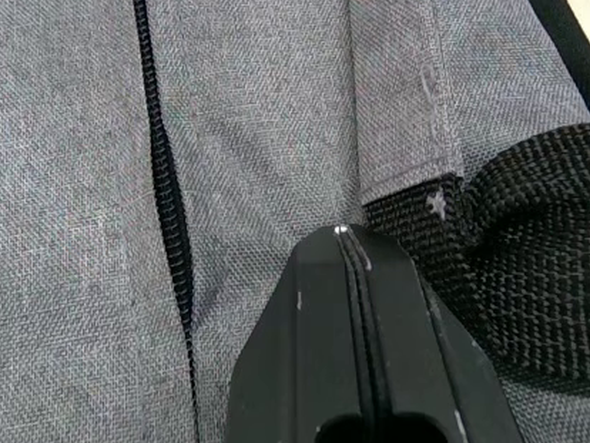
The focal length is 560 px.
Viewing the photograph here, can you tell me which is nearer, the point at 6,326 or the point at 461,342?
the point at 461,342

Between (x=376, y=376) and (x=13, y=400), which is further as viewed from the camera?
(x=13, y=400)

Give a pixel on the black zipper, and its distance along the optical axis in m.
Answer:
(157, 131), 0.105 m

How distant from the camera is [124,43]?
0.371 ft

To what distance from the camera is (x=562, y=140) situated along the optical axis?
0.087 meters

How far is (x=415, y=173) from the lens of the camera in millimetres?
91

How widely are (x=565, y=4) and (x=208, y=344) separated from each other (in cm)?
10.0

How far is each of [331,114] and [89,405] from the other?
6.5 centimetres

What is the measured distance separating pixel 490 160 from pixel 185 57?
0.201 feet

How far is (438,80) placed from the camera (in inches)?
3.71

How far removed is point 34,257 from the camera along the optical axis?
0.096m

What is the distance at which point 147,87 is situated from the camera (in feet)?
0.357

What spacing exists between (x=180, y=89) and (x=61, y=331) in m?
0.049

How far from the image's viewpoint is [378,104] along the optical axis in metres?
0.099

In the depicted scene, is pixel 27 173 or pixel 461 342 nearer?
pixel 461 342

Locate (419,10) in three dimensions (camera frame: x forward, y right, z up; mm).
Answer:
(101, 23, 39)

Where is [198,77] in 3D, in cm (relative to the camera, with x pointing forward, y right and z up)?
(10.8, -1.9, 2.8)

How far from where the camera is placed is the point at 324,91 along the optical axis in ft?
0.353
